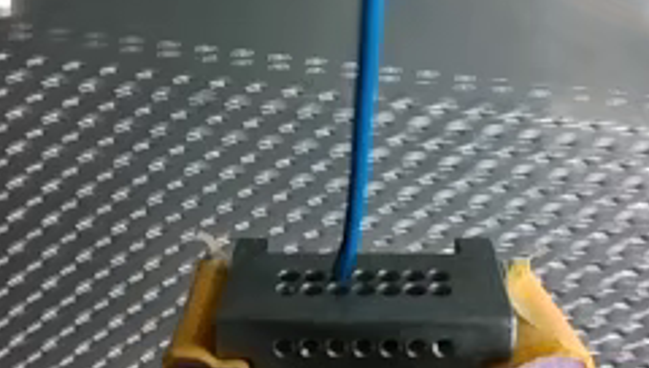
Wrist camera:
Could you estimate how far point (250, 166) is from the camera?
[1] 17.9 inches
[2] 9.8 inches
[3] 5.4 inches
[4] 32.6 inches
[1] 17.9 inches
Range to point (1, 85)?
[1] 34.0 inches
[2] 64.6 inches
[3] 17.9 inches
[3] 17.9 inches
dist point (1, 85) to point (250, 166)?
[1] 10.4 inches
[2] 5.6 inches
[2] 5.6 inches
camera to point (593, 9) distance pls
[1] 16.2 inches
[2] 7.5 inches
[1] 16.2 inches
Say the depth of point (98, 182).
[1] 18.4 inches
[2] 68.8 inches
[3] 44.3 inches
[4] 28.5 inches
[1] 18.4 inches
